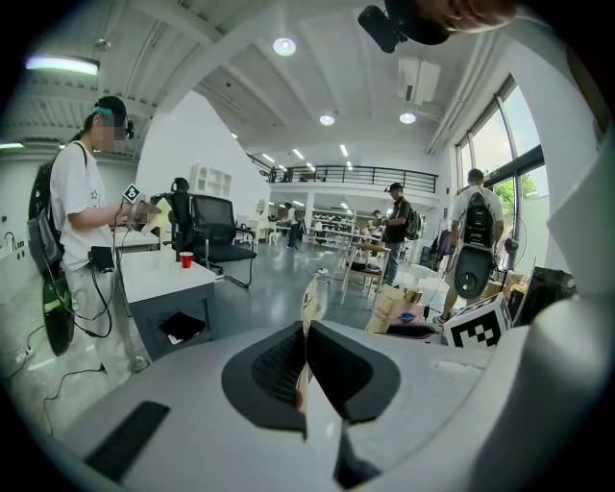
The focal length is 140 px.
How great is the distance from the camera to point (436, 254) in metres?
3.536

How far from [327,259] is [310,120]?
609.4cm

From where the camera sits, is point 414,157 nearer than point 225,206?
No

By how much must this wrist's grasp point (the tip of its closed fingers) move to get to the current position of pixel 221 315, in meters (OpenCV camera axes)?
(-0.707, 0.516, 0.918)

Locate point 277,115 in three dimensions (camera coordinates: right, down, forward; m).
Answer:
(-1.296, -5.774, 5.048)

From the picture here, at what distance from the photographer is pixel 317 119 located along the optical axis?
5.066 metres

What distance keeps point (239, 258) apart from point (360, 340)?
1.364m

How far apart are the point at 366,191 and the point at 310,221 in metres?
2.483

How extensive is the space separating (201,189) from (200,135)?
1.297 meters

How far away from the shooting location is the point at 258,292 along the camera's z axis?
1.556 meters

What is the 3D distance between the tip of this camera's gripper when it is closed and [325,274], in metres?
2.314

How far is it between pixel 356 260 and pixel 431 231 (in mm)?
4780

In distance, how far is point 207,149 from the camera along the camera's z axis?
260.3cm

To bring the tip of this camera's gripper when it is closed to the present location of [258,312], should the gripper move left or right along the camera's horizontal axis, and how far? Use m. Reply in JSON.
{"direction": "left", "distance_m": 0.439}

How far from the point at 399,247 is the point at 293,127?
22.945 ft

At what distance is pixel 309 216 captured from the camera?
5.915 m

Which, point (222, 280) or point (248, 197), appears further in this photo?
point (248, 197)

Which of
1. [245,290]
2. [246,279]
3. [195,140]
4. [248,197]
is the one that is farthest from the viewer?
[248,197]

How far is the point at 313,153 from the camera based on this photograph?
254.08 inches

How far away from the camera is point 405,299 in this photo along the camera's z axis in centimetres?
24.5

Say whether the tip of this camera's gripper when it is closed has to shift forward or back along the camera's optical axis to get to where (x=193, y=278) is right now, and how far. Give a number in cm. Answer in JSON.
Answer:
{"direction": "forward", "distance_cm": 47.8}

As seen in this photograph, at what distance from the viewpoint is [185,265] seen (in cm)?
65.3

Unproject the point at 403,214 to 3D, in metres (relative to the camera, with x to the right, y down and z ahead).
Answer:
(1.217, -0.402, 1.616)

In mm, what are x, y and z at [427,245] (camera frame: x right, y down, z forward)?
(4372, -37, 4389)

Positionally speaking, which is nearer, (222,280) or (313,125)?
(222,280)

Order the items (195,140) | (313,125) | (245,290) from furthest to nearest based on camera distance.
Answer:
1. (313,125)
2. (195,140)
3. (245,290)

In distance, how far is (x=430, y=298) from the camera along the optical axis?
5.841 ft
